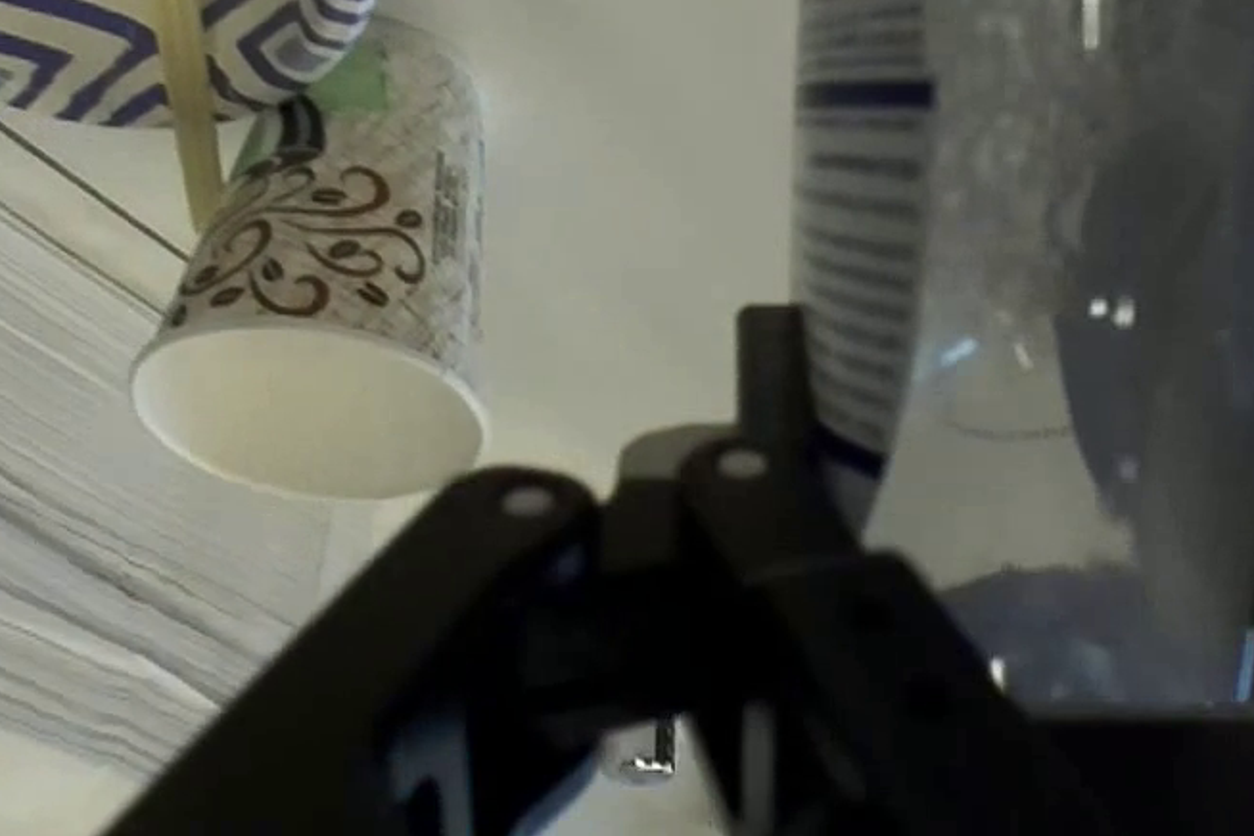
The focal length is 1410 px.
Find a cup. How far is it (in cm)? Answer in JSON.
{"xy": [305, 394], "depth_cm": 34.7}
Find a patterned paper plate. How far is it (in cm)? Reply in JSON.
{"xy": [25, 29], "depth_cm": 38.0}
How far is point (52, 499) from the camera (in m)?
0.447
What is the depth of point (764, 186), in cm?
45.3
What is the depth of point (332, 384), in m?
0.343
